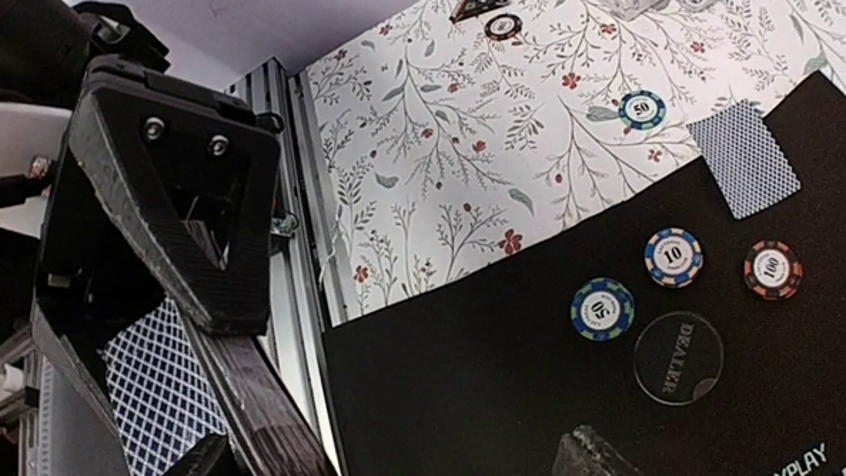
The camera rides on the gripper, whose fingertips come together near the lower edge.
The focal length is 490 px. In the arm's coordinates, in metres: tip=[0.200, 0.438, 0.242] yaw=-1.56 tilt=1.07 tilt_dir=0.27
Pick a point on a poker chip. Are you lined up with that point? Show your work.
Poker chip: pixel (604, 302)
Going straight down, the gripper lands at: (398, 460)
Error right in the picture ≈ 0.051 m
Error up in the picture ≈ 0.101 m
Picture right, in the arm's axes = (cos(yaw), sin(yaw)) = (cos(-1.56), sin(-1.56)) = (0.011, -1.000)
Picture up, in the arm's axes = (-sin(yaw), cos(yaw)) = (1.000, 0.011)
Move = error right × picture right + error up × picture up = 0.051 × (0.011, -1.000) + 0.101 × (1.000, 0.011) = (0.102, -0.050) m
New position = tip + move = (0.200, 0.438) + (0.102, -0.050) = (0.302, 0.388) m
Length of the move = √(0.102² + (-0.050)²) = 0.114 m
Lined up (within 0.02 m)? 0.114 ≥ 0.02, so no
